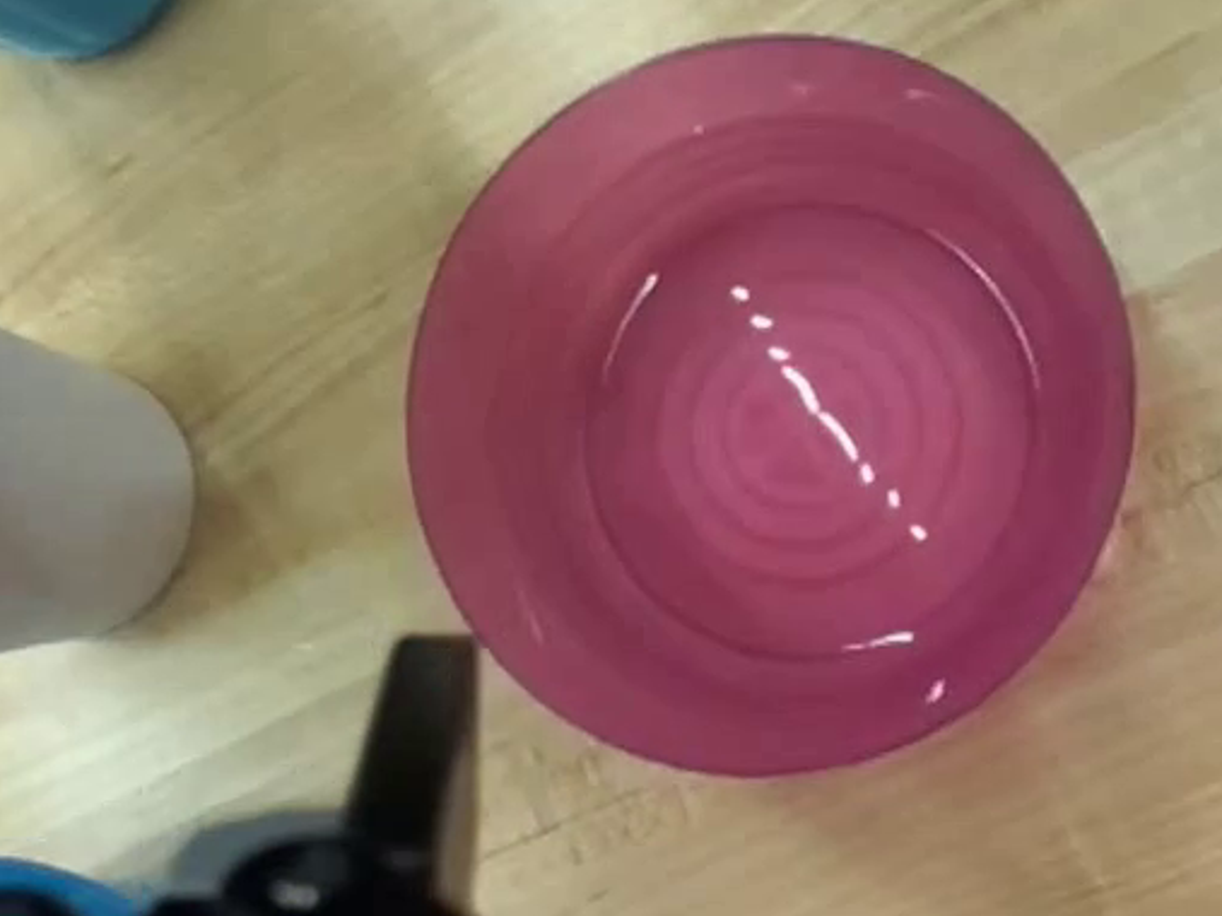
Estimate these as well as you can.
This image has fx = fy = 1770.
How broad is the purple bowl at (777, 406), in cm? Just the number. 11.9
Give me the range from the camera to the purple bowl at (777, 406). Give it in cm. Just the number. 32.2
